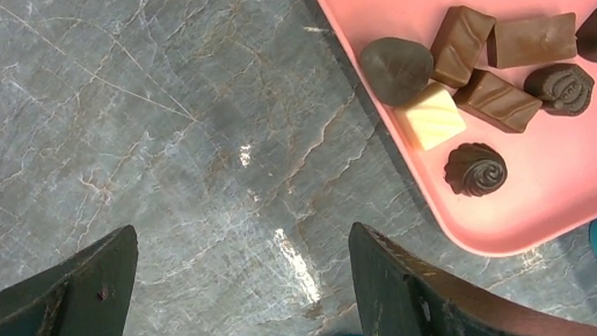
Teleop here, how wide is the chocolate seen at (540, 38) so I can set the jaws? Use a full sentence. The real width of the chocolate seen at (540, 38) is roughly 2.1 centimeters.
